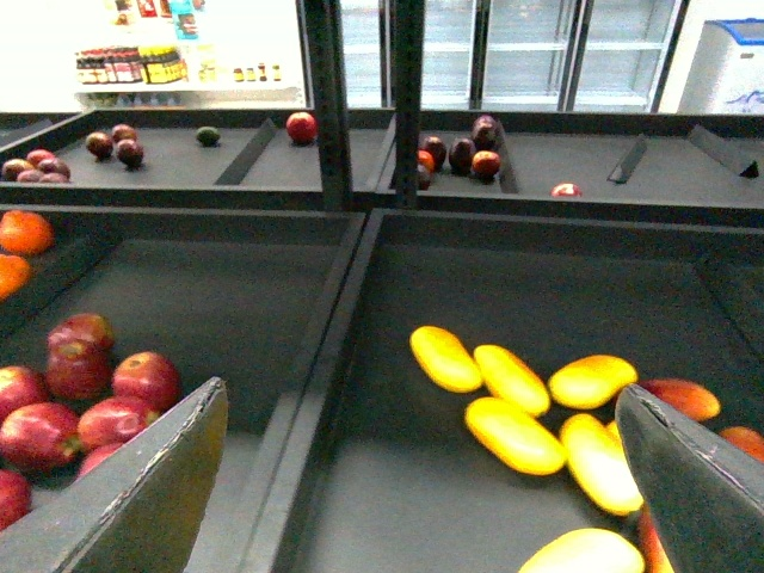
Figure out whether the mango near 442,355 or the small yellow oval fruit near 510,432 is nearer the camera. the small yellow oval fruit
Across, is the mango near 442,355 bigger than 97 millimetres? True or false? false
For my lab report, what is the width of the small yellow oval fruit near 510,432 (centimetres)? 5.8 centimetres
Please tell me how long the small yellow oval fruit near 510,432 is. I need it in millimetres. 115 millimetres
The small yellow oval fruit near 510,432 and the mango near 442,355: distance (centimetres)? 14.6 centimetres
